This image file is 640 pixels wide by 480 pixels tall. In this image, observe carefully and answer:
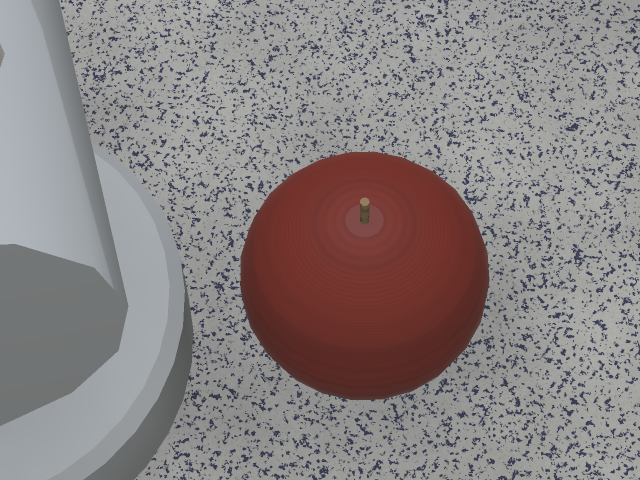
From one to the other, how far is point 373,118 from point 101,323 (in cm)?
17.7

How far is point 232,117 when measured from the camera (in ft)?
1.741

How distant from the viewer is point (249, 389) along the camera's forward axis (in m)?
0.485

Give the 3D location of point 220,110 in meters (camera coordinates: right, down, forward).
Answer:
(-0.033, -0.042, 0.532)

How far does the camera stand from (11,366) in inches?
15.11

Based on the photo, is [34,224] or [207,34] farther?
[207,34]

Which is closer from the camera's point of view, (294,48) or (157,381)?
(157,381)

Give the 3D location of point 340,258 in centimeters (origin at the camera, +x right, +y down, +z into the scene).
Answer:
(0.5, 0.5, 43.3)

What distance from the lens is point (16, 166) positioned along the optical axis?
34.9 cm

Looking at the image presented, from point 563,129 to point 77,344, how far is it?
206 millimetres

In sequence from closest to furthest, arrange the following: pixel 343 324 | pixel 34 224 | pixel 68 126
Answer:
pixel 34 224 → pixel 68 126 → pixel 343 324

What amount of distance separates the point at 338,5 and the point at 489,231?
0.325 ft

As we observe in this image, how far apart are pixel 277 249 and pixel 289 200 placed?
15 mm

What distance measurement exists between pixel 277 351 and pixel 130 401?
0.140 ft

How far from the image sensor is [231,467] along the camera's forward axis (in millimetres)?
474

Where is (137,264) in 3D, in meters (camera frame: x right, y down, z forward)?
(-0.052, 0.007, 0.467)

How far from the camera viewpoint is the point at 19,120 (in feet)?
1.173

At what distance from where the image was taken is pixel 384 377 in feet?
1.455

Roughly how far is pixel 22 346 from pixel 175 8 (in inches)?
8.05

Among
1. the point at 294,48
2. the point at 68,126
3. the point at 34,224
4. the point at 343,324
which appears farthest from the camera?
the point at 294,48

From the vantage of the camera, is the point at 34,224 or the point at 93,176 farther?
the point at 93,176

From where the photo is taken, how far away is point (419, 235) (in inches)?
17.20

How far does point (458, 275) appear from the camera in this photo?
44.1 centimetres
